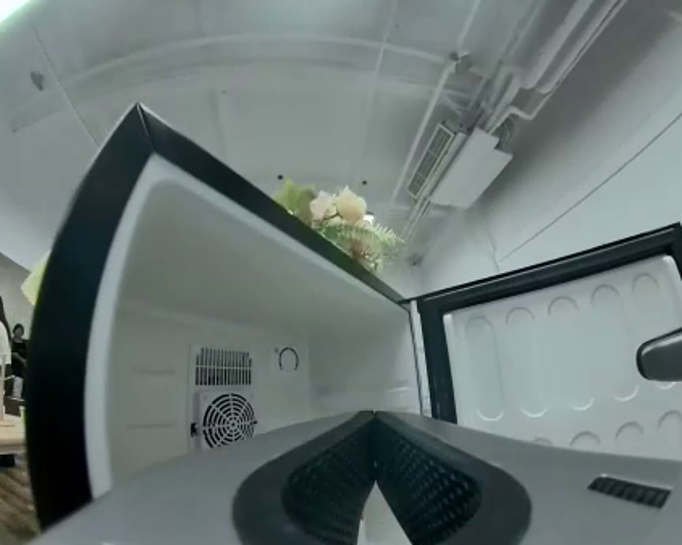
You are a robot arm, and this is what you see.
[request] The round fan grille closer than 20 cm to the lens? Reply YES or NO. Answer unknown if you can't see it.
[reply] NO
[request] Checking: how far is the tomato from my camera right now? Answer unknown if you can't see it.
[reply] unknown
